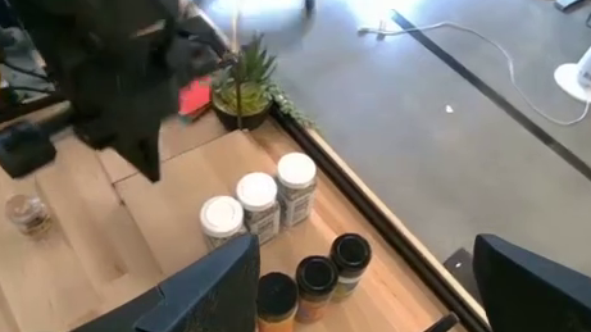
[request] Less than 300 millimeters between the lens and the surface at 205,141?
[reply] Nope
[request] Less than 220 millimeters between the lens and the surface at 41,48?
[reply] Nope
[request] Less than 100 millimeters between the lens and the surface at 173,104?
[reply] Nope
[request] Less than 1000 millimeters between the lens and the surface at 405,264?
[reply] Yep
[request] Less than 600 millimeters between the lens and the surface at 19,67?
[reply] Nope
